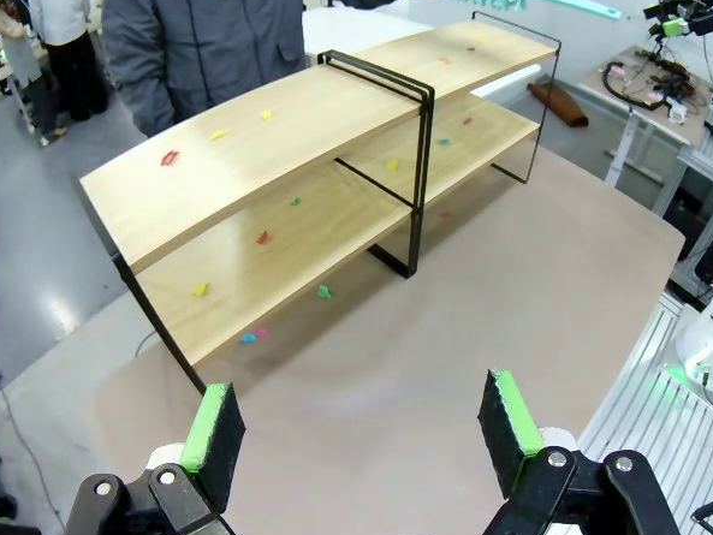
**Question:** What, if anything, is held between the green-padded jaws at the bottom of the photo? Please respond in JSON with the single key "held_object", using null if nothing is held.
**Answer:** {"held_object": null}

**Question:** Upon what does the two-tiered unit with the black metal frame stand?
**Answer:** On a beige tabletop

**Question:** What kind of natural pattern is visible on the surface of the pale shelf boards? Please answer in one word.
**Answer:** Woodgrain

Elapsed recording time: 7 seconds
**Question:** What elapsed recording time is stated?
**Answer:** The stated elapsed recording time is 7 seconds.

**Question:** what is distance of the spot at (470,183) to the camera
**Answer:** 37.7 in

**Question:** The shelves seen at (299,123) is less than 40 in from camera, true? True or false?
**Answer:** True

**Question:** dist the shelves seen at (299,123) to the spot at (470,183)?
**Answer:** 22.2 in

